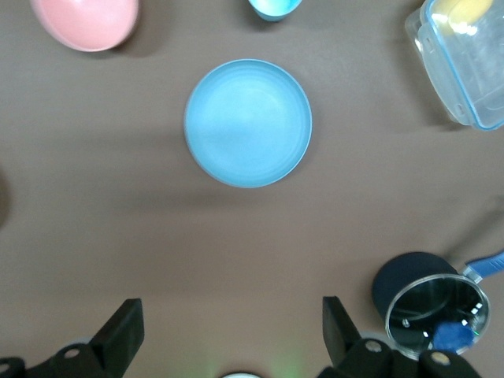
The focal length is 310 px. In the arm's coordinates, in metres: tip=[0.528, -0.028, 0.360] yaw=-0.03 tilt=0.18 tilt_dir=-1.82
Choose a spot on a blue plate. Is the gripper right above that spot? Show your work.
Blue plate: at (249, 113)
Where the gripper would land: (253, 161)
Error right in the image ≈ -0.006 m
Error up in the image ≈ 0.080 m
Image right, in the arm's axes = (cos(yaw), sin(yaw)) = (cos(-0.03), sin(-0.03)) = (1.000, -0.030)
Image up, in the arm's axes = (-sin(yaw), cos(yaw)) = (0.030, 1.000)
Move = error right × image right + error up × image up = -0.006 × (1.000, -0.030) + 0.080 × (0.030, 1.000) = (-0.004, 0.080) m
Target = tip + move = (0.528, -0.028) + (-0.004, 0.080) = (0.524, 0.052) m
Distance to move = √((-0.004)² + 0.080²) = 0.080 m
Lined up (within 0.02 m)? 0.080 ≥ 0.02, so no
